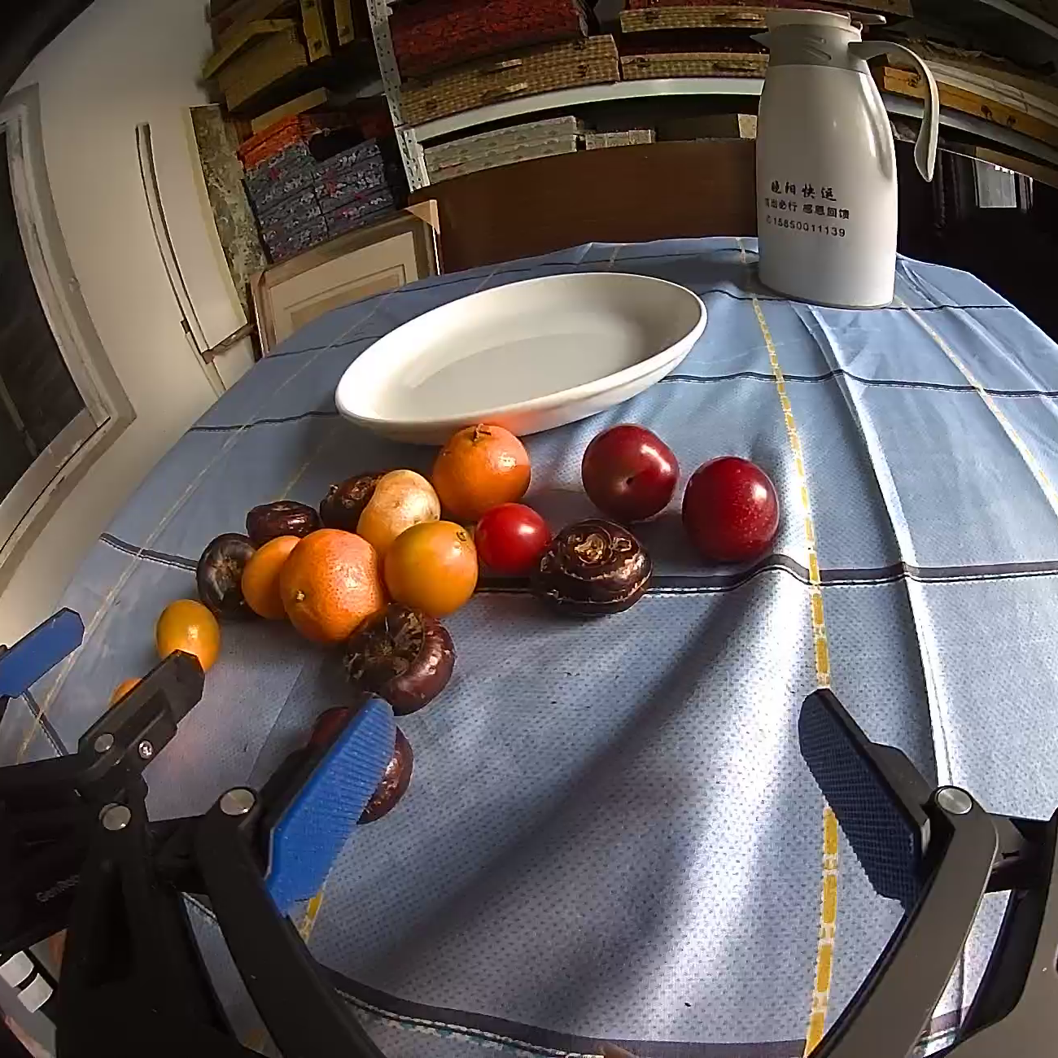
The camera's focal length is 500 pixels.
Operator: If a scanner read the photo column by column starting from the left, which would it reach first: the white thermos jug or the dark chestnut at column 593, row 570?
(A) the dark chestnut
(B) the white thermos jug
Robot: (A)
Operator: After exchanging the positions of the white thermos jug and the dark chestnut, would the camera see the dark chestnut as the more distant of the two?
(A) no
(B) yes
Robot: (B)
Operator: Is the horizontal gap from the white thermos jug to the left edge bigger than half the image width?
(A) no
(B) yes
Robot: (B)
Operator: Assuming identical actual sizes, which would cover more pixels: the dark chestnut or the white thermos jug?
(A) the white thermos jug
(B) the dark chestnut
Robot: (B)
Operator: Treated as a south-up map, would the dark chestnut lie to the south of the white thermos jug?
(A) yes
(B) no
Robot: (B)
